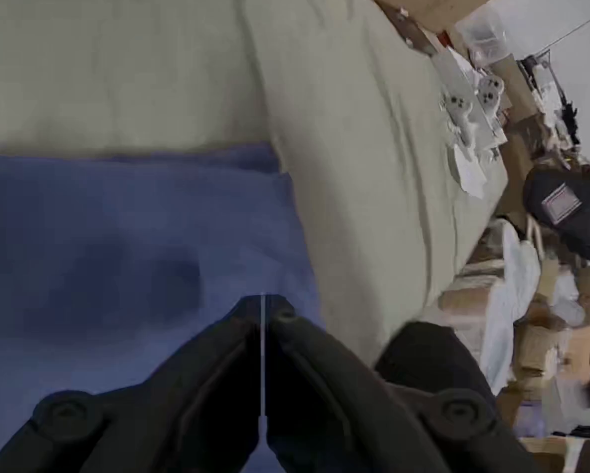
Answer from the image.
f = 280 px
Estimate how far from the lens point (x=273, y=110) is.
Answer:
It's 22.9 centimetres away.
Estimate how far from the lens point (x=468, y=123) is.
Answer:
It's 54.6 centimetres away.
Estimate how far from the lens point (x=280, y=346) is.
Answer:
It's 8.4 centimetres away.
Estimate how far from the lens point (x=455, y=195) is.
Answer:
It's 43.6 centimetres away.
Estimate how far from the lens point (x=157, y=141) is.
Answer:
It's 16.4 centimetres away.
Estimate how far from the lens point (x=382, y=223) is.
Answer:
It's 29.2 centimetres away.
